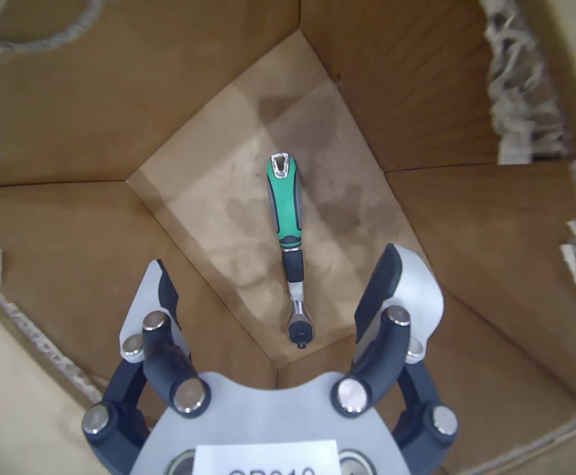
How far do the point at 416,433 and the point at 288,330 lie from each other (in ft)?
0.609

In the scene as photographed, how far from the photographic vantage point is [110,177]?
0.660 ft

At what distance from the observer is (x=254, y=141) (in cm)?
20.8

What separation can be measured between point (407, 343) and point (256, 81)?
224 mm

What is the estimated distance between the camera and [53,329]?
0.115 meters

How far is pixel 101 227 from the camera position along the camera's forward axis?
0.575ft

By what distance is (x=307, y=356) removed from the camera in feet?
0.891

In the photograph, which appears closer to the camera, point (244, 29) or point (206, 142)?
point (244, 29)

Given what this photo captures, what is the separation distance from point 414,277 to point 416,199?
117 mm

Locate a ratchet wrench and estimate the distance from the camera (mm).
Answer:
(285, 212), 201 mm

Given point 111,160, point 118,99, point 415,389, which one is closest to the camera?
point 415,389

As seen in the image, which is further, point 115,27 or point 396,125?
point 396,125

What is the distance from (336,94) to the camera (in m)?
0.190

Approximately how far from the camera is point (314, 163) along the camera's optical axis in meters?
0.210

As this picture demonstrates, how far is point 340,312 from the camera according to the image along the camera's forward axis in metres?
0.253

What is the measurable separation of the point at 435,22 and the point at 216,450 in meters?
0.144

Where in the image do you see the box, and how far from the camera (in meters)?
[90, 234], 0.164 meters

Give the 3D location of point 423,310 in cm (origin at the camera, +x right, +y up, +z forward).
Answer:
(5.1, -2.7, 7.8)

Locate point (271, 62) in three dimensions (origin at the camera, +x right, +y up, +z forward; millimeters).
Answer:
(-9, 157, 187)
